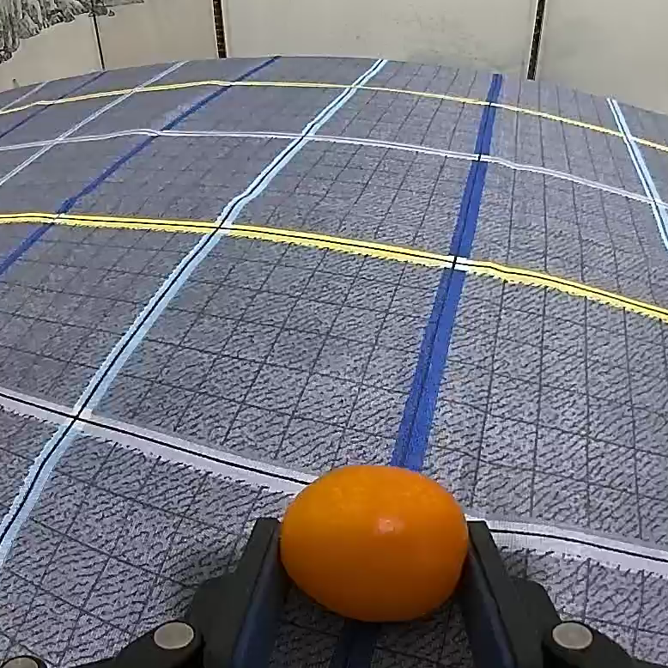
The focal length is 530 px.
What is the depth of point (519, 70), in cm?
63.3
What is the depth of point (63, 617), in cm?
11.1
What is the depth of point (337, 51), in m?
0.680
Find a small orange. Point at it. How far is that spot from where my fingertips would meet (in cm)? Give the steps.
Where the fingertips would meet: pixel (371, 549), depth ≈ 12.9 cm
Small orange: pixel (373, 542), depth ≈ 9.5 cm
Forward = object depth - fingertip depth = 9.5 - 12.9 = -3.4 cm
Right of the fingertips ≈ 0.0 cm
Down from the fingertips ≈ -1.1 cm
Total distance = √(forward² + right² + down²) = √((-3.4)² + 0.0² + (-1.1)²) = 3.6 cm
